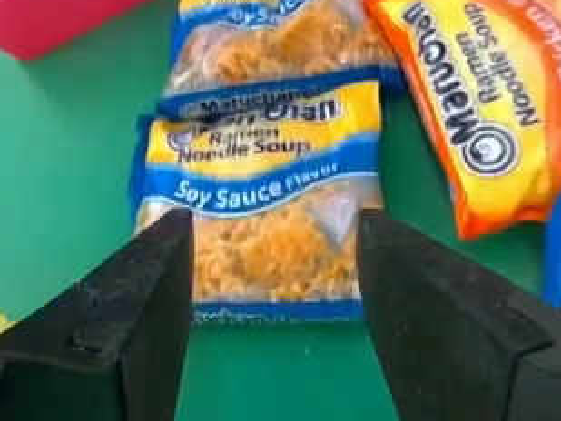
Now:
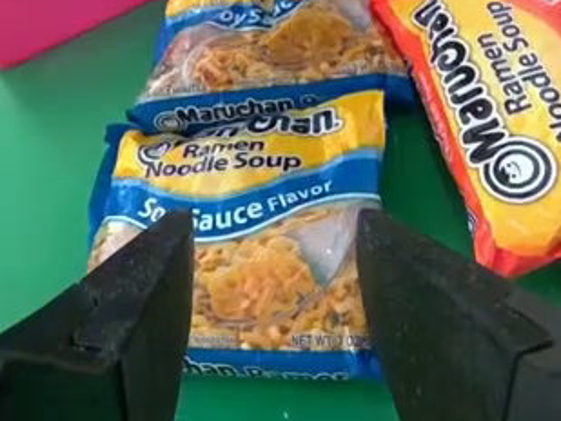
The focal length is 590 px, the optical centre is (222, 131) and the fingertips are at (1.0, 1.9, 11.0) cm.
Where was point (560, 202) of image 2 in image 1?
[522, 176]
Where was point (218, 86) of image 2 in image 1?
[235, 80]
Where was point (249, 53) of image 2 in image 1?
[261, 51]
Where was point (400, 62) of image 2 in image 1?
[391, 54]
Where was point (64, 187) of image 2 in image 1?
[100, 170]
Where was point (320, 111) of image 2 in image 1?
[324, 100]
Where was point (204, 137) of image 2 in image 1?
[225, 125]
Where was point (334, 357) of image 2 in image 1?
[347, 305]
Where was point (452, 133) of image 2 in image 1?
[436, 119]
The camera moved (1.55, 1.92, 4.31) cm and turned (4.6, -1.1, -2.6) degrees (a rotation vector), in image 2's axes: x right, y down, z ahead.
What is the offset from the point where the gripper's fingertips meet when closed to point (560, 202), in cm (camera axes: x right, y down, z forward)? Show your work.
Same point in image 1: (522, 176)
Lens distortion: small
With the camera's turn undone = (522, 176) rotated by (-4.6, 1.1, 2.6) degrees = (536, 239)
Parallax in y = 239 - 202 = 37 px
Pixels from centre = 239 - 131 = 108 px
Depth = (focal length × move down - pixels from centre × move ahead) / parallax = (590 × 1.92 - 108 × 4.31) / 37 = (1132.8 - 465.48) / 37 = 667.32 / 37 = 18.0 cm
Right of the camera = (x - centre x) × depth / focal length = (560 - 222) × 18.0 / 590 = 10.3 cm
Down from the camera = (y - centre y) × depth / focal length = (202 - 131) × 18.0 / 590 = 2.2 cm
From the fingertips = (right, down, depth) - fingertips = (10.3, 2.2, 18.0) - (1.0, 1.9, 11.0) = (9.3, 0.3, 7.0) cm
Between the fingers? no
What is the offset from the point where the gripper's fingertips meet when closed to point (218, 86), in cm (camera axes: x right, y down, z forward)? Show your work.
Same point in image 1: (235, 80)
Lens distortion: small
With the camera's turn undone = (235, 80) rotated by (-4.6, 1.1, 2.6) degrees = (247, 128)
Parallax in y = 128 - 86 = 42 px
Pixels from centre = 128 - 131 = -3 px
Depth = (focal length × move down - pixels from centre × move ahead) / parallax = (590 × 1.92 - (-3) × 4.31) / 42 = (1132.8 - (-12.93)) / 42 = 1145.73 / 42 = 27.3 cm
Right of the camera = (x - centre x) × depth / focal length = (218 - 222) × 27.3 / 590 = -0.2 cm
Down from the camera = (y - centre y) × depth / focal length = (86 - 131) × 27.3 / 590 = -2.1 cm
From the fingertips = (right, down, depth) - fingertips = (-0.2, -2.1, 27.3) - (1.0, 1.9, 11.0) = (-1.2, -4.0, 16.3) cm
Between the fingers? no
